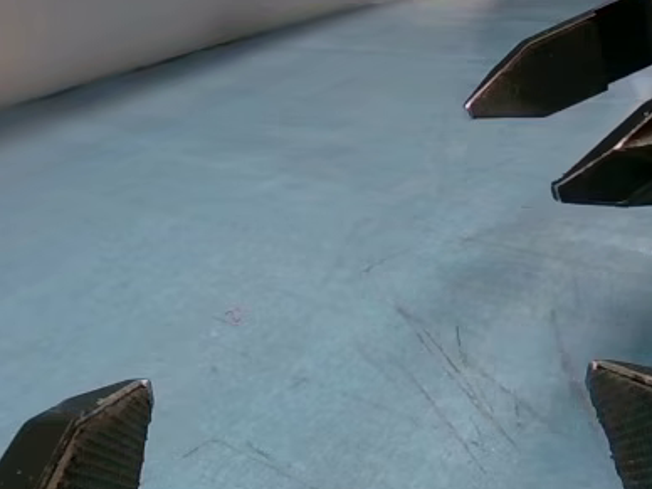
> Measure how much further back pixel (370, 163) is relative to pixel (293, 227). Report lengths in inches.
2.4in.
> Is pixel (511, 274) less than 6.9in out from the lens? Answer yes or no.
No.
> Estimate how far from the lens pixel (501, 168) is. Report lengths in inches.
14.1in.
